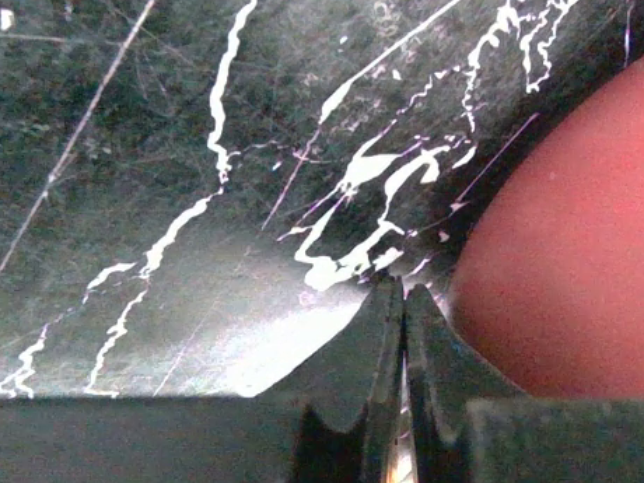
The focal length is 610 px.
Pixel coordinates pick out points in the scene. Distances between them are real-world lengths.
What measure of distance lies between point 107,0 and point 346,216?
6.1 cm

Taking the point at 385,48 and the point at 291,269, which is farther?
the point at 291,269

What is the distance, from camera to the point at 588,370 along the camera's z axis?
99 mm

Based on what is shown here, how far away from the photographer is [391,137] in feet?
0.35

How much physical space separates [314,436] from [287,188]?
0.07m

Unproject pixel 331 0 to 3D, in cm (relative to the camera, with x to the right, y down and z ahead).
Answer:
(0.1, -3.2, 8.0)

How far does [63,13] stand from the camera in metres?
0.07

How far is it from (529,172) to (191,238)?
6.5 centimetres

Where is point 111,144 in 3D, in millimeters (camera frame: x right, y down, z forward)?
(-27, -13, 83)

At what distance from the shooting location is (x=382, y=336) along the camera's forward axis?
107 mm

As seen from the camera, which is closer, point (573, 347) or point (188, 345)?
point (573, 347)

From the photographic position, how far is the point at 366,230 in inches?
4.97

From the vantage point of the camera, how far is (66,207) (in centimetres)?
8.8

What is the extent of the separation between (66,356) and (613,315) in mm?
95

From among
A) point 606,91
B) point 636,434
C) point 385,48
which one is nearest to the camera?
point 636,434

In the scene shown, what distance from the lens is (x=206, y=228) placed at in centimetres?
10.4

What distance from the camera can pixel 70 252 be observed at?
0.10 metres

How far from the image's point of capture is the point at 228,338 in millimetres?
134

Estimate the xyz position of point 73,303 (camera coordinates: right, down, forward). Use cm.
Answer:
(-3.9, 1.0, 10.4)

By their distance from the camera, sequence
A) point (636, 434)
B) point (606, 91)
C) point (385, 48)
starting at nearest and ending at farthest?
point (636, 434), point (385, 48), point (606, 91)

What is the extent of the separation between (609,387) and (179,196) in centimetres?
7.6

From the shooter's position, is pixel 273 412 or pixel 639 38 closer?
pixel 273 412

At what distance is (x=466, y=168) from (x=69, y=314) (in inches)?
3.11
